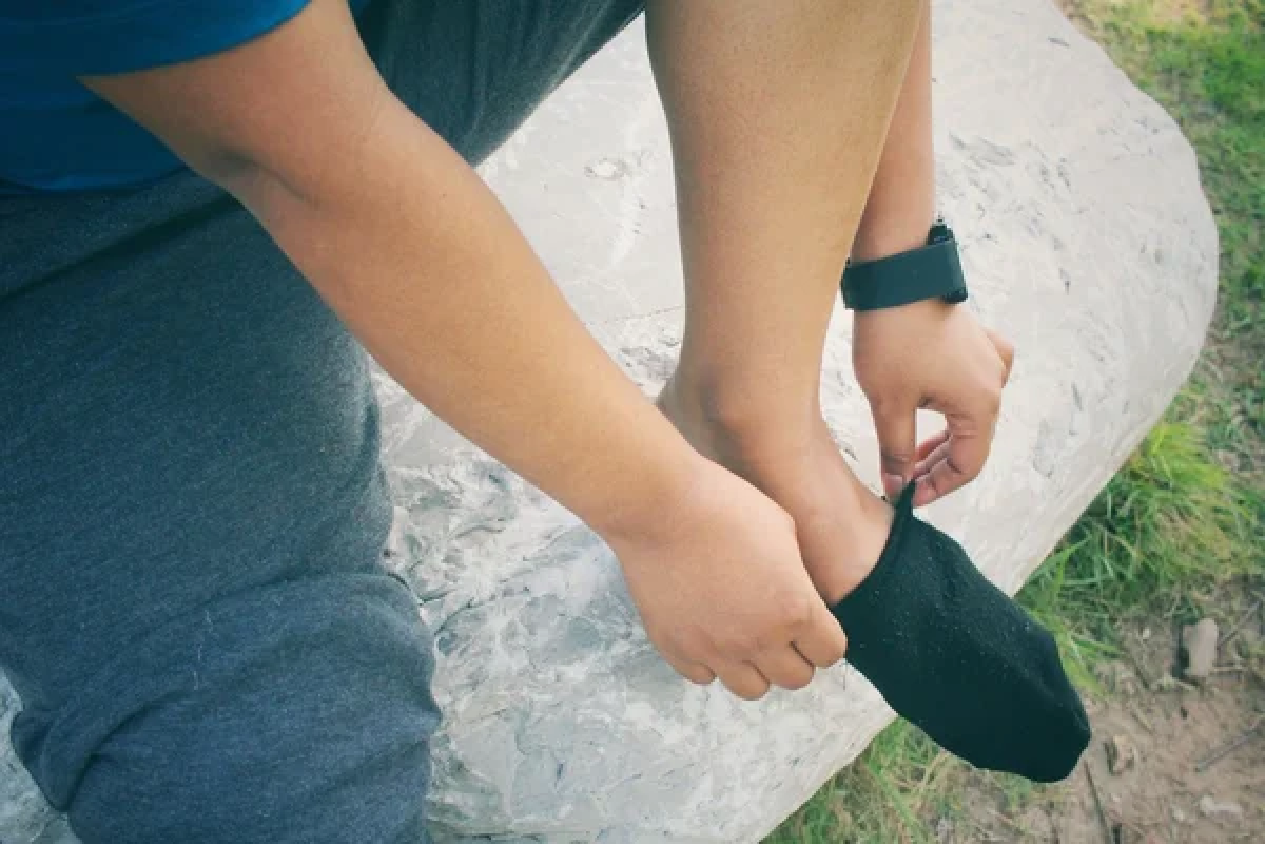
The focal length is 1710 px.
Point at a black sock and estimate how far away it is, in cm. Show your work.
Location: (962, 657)
Edge pixels: (878, 564), (1067, 773)
Apparent span = √((1067 − 878)² + (773 − 564)²) = 282 px
Actual span ≈ 13.7 cm
Depth = focal length × actual span / apparent span = 1710 × 13.7 / 282 = 83.1 cm
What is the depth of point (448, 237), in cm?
62.1
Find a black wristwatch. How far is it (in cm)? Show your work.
Location: (907, 275)
Edge pixels: (844, 294), (960, 260)
Apparent span = √((960 − 844)² + (294 − 260)²) = 121 px
Actual span ≈ 5.9 cm
Depth = focal length × actual span / apparent span = 1710 × 5.9 / 121 = 83.4 cm
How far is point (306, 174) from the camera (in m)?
0.590
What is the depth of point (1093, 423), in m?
1.007
